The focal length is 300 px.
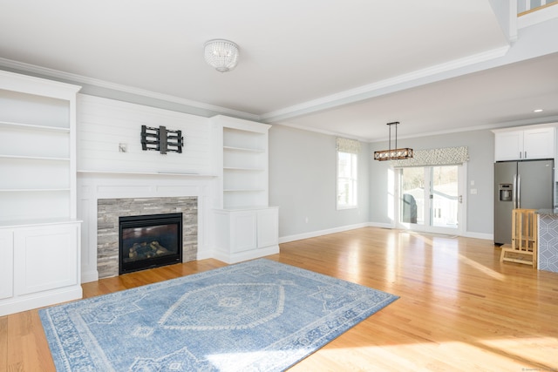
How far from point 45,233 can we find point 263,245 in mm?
3160

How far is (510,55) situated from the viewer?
294 centimetres

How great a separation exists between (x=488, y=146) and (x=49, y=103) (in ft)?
27.0

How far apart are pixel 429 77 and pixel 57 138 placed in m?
4.60

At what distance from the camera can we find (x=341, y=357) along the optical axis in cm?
222

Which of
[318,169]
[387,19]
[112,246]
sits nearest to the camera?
[387,19]

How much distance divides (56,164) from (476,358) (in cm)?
472

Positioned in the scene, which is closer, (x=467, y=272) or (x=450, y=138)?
(x=467, y=272)

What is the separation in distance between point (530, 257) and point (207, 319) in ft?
18.3

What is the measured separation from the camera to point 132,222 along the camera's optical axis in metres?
4.33

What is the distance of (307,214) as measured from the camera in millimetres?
7047

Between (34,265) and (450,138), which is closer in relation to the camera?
(34,265)

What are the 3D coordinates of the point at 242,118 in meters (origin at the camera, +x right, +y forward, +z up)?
(-0.70, 5.80, 1.31)

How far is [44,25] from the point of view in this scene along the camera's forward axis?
2662 mm

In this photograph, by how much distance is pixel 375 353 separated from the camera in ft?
7.48

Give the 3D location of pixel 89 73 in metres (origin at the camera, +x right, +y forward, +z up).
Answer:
(-2.39, 3.76, 1.42)

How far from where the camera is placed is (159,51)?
10.3 ft

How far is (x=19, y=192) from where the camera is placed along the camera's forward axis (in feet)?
11.4

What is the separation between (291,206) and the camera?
6691mm

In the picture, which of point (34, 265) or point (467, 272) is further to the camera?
point (467, 272)

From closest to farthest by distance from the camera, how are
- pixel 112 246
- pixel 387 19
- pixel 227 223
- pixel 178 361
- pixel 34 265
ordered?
1. pixel 178 361
2. pixel 387 19
3. pixel 34 265
4. pixel 112 246
5. pixel 227 223

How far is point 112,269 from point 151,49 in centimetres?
295

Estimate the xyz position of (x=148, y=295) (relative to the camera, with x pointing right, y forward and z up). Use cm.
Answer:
(-147, 337, -124)
